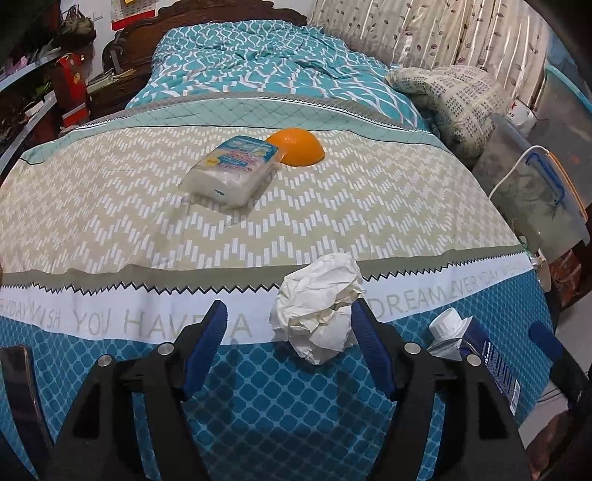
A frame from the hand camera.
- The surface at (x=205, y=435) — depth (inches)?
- 4.2 inches from the camera.
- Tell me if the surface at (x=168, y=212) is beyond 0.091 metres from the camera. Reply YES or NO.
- YES
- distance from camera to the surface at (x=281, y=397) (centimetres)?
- I'd estimate 13.1 centimetres.
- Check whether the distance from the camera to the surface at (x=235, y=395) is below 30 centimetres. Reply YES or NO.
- YES
